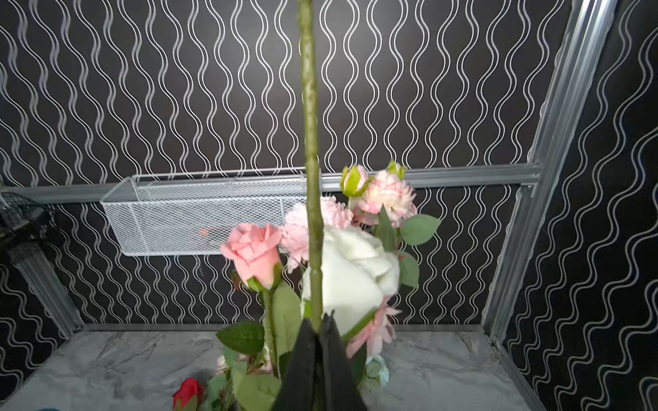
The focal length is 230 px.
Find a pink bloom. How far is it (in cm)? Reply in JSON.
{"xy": [250, 247], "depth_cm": 19.8}
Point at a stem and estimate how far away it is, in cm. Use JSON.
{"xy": [314, 196], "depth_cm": 6.5}
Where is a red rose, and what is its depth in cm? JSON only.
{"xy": [190, 391], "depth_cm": 46.1}
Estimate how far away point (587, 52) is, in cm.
37.1
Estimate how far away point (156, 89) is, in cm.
46.5
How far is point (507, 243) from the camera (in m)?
0.535
